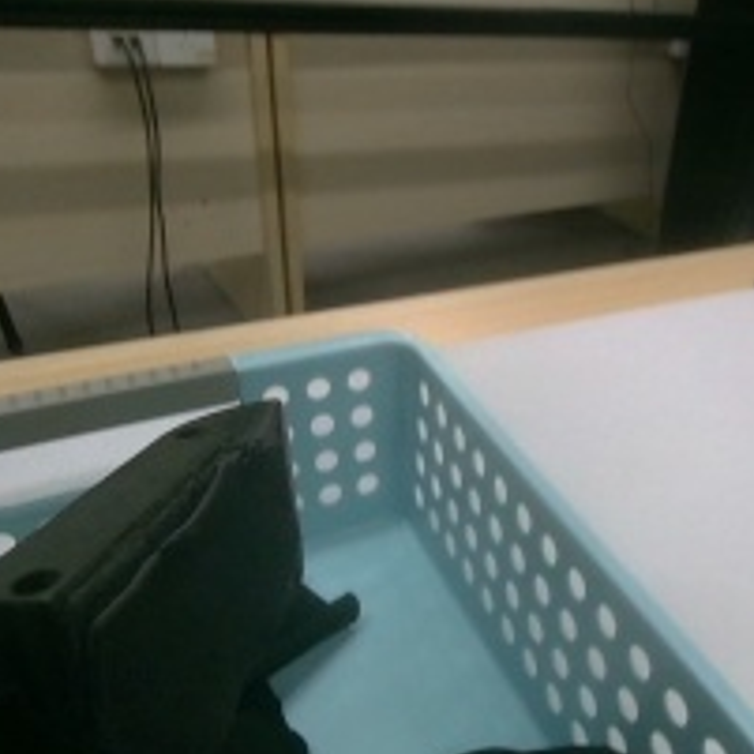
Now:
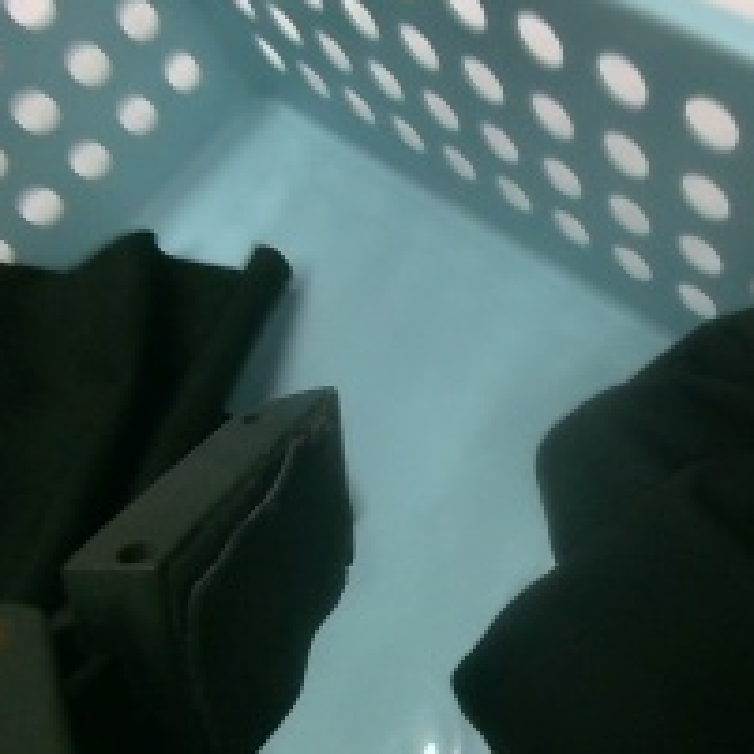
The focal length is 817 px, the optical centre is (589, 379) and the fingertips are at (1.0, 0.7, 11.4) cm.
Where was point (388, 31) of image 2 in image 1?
[484, 515]
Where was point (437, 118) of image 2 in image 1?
[487, 569]
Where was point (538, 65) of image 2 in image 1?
[544, 562]
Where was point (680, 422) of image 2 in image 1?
out of view
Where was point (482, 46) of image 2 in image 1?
[523, 541]
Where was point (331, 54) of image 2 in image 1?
[451, 512]
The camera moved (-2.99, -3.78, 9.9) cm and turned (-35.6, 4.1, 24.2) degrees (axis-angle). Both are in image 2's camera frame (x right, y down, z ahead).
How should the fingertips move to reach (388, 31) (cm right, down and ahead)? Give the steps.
Match in image 1: (484, 515)
Lens distortion: small, but the shift is too small to rely on once the turn is undone
Depth by eye ≈ 14.6 cm
Right of the camera = (x - centre x) * depth / focal length = (388 - 589) * 14.6 / 817 = -3.6 cm
Down from the camera = (y - centre y) * depth / focal length = (31 - 379) * 14.6 / 817 = -6.2 cm
Offset = (right, down, depth) - fingertips = (-3.6, -6.2, 14.6) - (1.0, 0.7, 11.4) = (-4.6, -6.9, 3.2) cm
Would closing now pinch that exact spot? no
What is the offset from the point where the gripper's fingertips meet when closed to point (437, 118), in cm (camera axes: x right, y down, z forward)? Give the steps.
Match in image 1: (487, 569)
Lens distortion: small
Without the rotation = (487, 569) rotated by (35.6, -4.1, -24.2) degrees = (401, 98)
Shift in x = 401 - 437 = -36 px
Pixels from centre = 401 - 589 = -188 px
Depth = (focal length * move right - pixels from centre * move ahead) / shift = (817 * (-2.99) - (-188) * 9.9) / (-36) = (-2442.83 - (-1861.2)) / (-36) = -581.63 / (-36) = 16.2 cm
Right of the camera = (x - centre x) * depth / focal length = (437 - 589) * 16.2 / 817 = -3.0 cm
Down from the camera = (y - centre y) * depth / focal length = (118 - 379) * 16.2 / 817 = -5.2 cm
Offset = (right, down, depth) - fingertips = (-3.0, -5.2, 16.2) - (1.0, 0.7, 11.4) = (-4.0, -5.9, 4.8) cm
Would closing now pinch that exact spot? no
